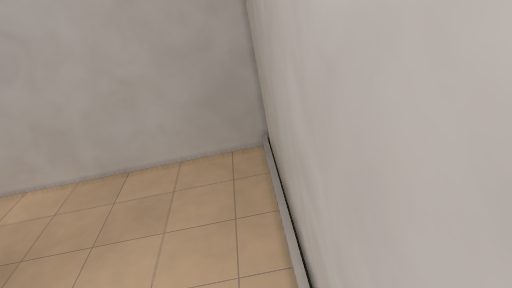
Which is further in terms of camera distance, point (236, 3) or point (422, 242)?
point (236, 3)

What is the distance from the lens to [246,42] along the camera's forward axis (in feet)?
7.056

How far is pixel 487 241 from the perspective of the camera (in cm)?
17.8

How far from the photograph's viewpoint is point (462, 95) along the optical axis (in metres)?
0.175

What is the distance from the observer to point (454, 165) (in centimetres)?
19.4

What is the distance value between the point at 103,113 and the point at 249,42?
1.128m

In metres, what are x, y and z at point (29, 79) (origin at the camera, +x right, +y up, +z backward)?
(-1.483, 0.422, -2.131)

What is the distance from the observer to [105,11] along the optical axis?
78.52 inches

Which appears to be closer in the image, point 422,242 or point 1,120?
point 422,242

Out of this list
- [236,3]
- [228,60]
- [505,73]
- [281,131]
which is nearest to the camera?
[505,73]

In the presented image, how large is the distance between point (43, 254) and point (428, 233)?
6.914 ft

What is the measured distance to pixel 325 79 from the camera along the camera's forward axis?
456mm

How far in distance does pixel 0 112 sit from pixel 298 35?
7.980 feet

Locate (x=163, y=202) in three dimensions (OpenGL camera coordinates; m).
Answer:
(-0.582, -0.368, -2.049)

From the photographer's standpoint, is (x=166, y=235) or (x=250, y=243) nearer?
(x=250, y=243)

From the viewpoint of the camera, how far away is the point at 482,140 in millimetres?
166

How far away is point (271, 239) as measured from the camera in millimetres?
1600

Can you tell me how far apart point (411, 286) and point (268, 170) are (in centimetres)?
187.2

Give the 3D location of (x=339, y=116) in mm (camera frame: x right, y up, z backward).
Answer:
(108, 36, -423)

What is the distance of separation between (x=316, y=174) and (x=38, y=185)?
2542mm

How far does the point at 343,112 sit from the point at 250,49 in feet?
6.148

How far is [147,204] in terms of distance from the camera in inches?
81.14

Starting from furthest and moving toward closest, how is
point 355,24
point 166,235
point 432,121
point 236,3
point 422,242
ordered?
point 236,3 → point 166,235 → point 355,24 → point 422,242 → point 432,121
